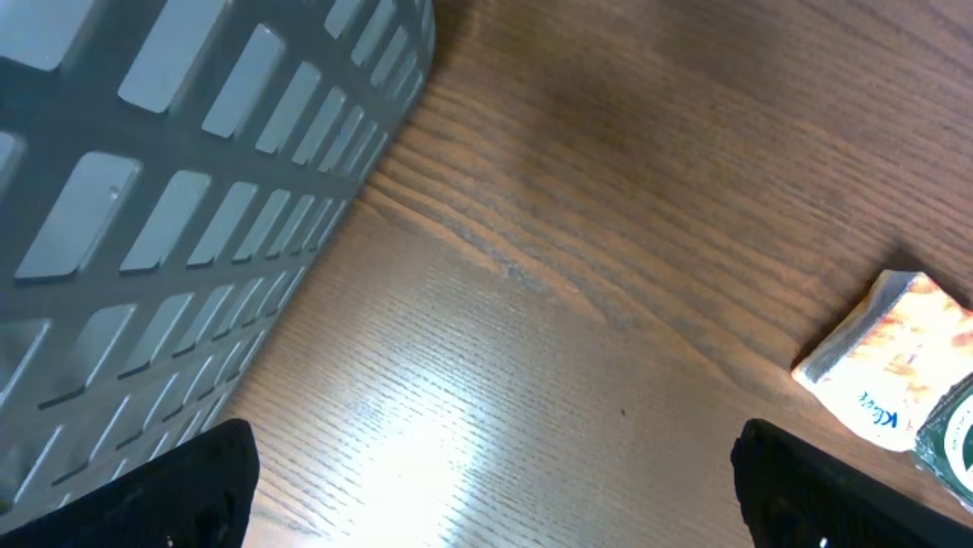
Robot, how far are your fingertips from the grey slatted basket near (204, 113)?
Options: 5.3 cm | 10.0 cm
10.0 cm
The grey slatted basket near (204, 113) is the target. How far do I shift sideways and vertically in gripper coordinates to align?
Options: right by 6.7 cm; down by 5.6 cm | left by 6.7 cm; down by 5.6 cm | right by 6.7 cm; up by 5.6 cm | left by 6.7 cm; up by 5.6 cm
left by 6.7 cm; up by 5.6 cm
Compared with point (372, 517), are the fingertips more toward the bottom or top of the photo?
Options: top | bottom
top
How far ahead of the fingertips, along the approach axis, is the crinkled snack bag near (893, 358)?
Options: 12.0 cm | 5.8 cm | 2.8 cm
12.0 cm
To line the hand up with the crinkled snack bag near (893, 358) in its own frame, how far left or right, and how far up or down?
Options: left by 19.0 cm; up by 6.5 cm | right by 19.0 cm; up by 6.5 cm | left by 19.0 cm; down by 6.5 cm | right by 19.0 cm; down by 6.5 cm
right by 19.0 cm; down by 6.5 cm
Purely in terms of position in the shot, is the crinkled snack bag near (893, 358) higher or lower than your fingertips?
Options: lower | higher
higher
